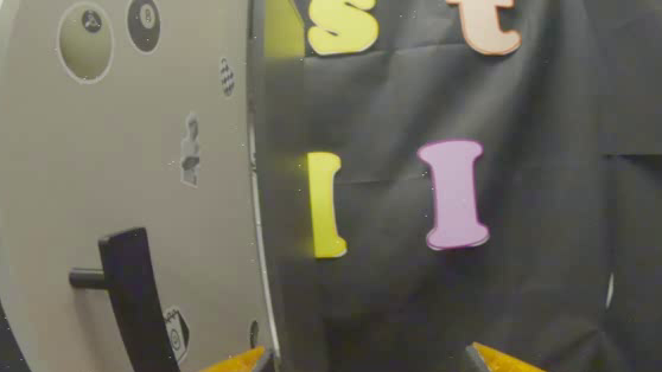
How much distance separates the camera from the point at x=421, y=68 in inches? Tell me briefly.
38.9 inches from the camera.
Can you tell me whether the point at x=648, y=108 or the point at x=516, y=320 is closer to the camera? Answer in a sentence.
The point at x=648, y=108 is closer to the camera.
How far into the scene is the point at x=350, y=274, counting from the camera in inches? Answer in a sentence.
The point at x=350, y=274 sits about 41.1 inches away.
